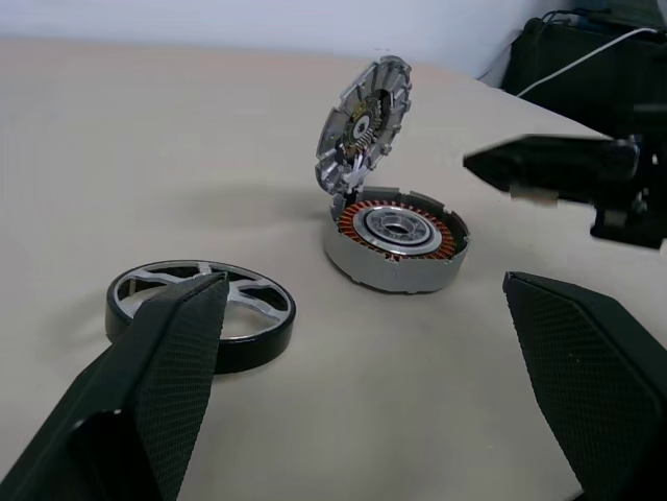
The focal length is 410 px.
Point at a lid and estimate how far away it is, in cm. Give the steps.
Pixel: (365, 124)
Edges: (329, 193), (397, 58)
Apparent size = sqrt((397 - 329)^2 + (193 - 58)^2) = 151 px
True size ≈ 8.8 cm
Depth = focal length * true size / apparent size = 410 * 8.8 / 151 = 23.9 cm
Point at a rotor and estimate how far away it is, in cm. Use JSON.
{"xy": [253, 353], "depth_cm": 17.1}
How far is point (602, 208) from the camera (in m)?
0.189
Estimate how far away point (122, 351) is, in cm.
6.5
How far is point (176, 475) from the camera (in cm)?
7.0
